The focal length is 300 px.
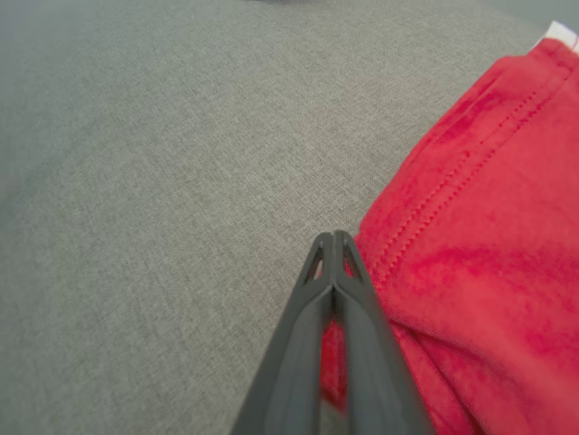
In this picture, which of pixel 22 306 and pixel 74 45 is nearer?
pixel 22 306

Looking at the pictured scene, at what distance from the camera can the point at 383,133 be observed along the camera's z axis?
0.486ft

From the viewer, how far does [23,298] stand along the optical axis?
135mm

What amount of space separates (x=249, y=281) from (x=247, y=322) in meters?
0.015

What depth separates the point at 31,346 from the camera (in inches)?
4.85

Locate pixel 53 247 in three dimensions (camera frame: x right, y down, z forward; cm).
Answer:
(-10.8, 1.4, 14.6)

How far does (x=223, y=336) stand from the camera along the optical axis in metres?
0.109

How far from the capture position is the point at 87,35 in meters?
0.262

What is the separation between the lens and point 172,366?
0.107 meters

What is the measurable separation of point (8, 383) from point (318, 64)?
216 mm

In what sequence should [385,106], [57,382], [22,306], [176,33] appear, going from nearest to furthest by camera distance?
[57,382] < [22,306] < [385,106] < [176,33]

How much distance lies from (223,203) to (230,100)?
0.245 feet

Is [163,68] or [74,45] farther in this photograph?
[74,45]

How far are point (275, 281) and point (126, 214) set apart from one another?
0.082 metres

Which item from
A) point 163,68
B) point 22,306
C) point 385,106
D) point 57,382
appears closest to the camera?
point 57,382

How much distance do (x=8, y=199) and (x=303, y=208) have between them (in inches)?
6.42

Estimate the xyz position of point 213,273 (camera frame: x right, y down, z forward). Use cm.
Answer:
(-3.0, 2.2, 12.2)

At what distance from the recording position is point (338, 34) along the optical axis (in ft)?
0.689

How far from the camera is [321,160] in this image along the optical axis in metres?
0.144

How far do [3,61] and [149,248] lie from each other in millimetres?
270

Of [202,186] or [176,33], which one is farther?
[176,33]

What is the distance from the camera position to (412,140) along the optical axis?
0.143m

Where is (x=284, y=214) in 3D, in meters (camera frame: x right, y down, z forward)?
(-0.002, -0.001, 0.130)
